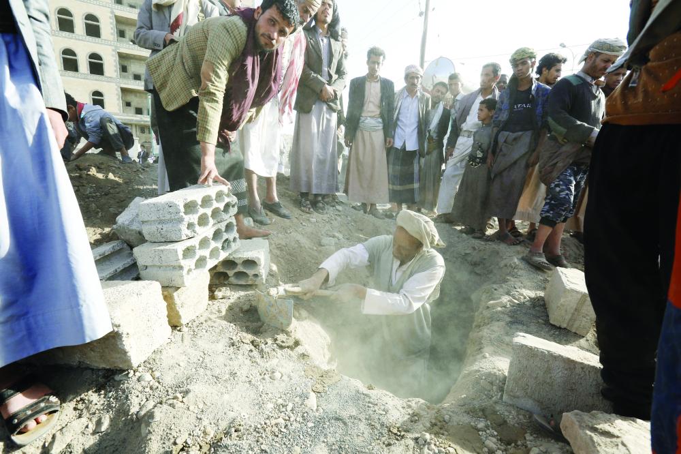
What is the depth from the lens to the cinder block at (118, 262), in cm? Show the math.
Edges: (94, 260), (135, 260)
Real span across the view: about 24.3 cm
Span in the image = 135 - 94 = 41 px
Focal length: about 340 px
Depth = focal length * real span / span in the image = 340 * 24.3 / 41 = 201.5 cm
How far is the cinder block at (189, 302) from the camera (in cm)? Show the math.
Edges: (208, 271), (170, 326)
Real span across the view: about 37.3 cm
Span in the image = sqrt((208 - 170)^2 + (326 - 271)^2) = 67 px
Depth = focal length * real span / span in the image = 340 * 37.3 / 67 = 189.3 cm
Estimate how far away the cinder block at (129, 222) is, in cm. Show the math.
Edges: (135, 197), (136, 246)
Real span across the view: about 30.8 cm
Span in the image = sqrt((136 - 135)^2 + (246 - 197)^2) = 49 px
Depth = focal length * real span / span in the image = 340 * 30.8 / 49 = 213.7 cm
